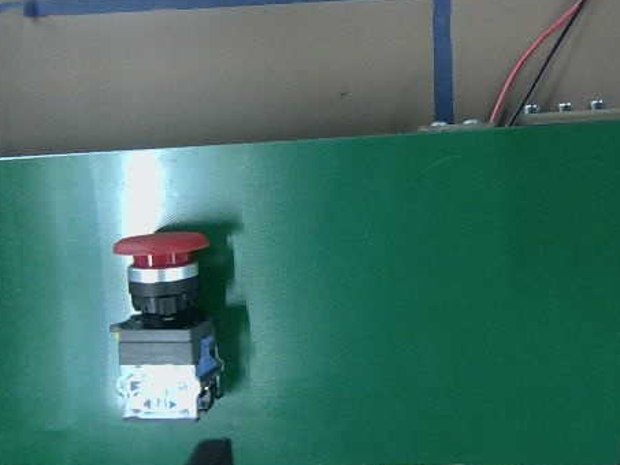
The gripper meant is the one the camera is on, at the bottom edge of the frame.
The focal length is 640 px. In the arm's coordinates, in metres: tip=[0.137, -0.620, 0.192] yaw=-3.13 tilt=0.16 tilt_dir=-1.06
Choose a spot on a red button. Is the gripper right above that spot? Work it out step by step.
Red button: at (162, 249)
Going straight down, the gripper lands at: (426, 358)
Gap right in the picture ≈ -0.113 m
Gap up in the picture ≈ 0.051 m
Picture right, in the arm's axes = (cos(yaw), sin(yaw)) = (cos(-3.13), sin(-3.13)) = (-1.000, -0.012)
Picture up, in the arm's axes = (-sin(yaw), cos(yaw)) = (0.012, -1.000)
Move = gap right * picture right + gap up * picture up = -0.113 * (-1.000, -0.012) + 0.051 * (0.012, -1.000) = (0.114, -0.050) m
Goal = tip + move = (0.137, -0.620) + (0.114, -0.050) = (0.251, -0.670) m
Length of the move = sqrt(0.114^2 + (-0.050)^2) = 0.124 m
Lined up (within 0.02 m)? 0.124 >= 0.02, so no
